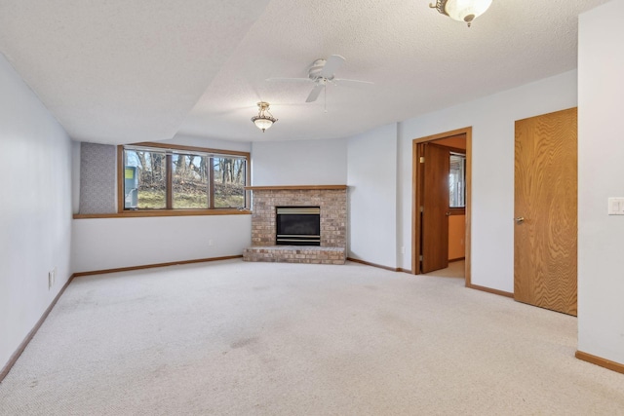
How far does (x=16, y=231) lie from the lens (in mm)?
2143

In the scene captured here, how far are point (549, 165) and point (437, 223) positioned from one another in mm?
2021

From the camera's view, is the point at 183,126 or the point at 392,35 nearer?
the point at 392,35

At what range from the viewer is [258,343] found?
7.61 feet

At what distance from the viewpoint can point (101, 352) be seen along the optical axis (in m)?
2.21

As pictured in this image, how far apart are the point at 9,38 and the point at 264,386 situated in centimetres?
249

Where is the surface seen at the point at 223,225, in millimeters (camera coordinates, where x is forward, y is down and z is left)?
(5824, 343, 1726)

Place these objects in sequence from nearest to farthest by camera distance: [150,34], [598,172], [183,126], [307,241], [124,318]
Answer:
1. [150,34]
2. [598,172]
3. [124,318]
4. [183,126]
5. [307,241]

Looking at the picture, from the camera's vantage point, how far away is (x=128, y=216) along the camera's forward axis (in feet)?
16.0

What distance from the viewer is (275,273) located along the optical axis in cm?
467

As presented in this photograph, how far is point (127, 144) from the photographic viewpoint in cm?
506

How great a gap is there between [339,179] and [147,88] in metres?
3.99

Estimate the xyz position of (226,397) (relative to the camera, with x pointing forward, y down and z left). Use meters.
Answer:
(1.68, 1.07, 0.48)

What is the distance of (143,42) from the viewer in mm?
1748

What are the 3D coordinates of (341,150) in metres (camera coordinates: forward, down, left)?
(5.92, -1.14, -0.59)

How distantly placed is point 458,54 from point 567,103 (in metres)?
1.40

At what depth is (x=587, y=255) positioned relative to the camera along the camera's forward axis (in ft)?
6.72

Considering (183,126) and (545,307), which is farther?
(183,126)

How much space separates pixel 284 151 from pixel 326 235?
1.92 meters

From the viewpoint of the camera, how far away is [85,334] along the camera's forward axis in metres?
2.51

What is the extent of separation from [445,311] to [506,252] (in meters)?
1.19

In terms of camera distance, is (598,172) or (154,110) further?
(154,110)

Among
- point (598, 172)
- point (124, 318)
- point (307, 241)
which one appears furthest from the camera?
point (307, 241)
